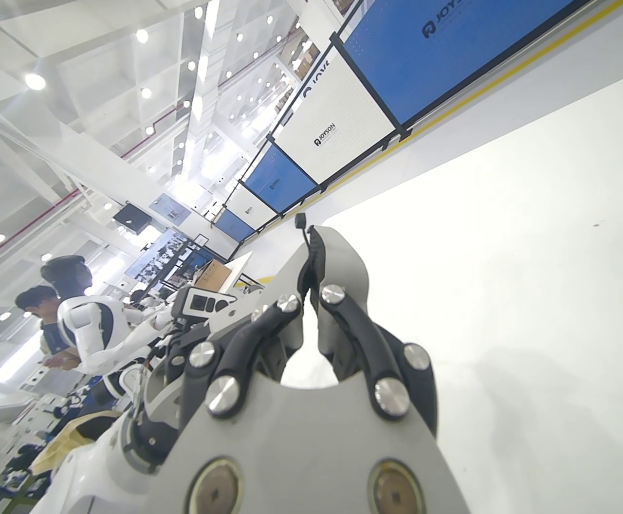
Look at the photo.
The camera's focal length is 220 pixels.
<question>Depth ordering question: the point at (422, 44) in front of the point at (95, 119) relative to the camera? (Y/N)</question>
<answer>Y.</answer>
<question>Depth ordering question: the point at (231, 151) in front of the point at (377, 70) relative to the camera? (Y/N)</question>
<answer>N.</answer>
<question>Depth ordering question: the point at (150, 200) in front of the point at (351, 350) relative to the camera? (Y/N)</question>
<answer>N.</answer>
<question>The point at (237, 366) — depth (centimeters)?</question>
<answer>6 centimetres.</answer>
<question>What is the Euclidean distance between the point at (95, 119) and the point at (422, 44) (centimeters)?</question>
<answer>480 centimetres.</answer>
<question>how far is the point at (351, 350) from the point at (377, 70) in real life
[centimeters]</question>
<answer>254 centimetres.</answer>
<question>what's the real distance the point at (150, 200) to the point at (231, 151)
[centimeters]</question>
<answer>244 centimetres.</answer>
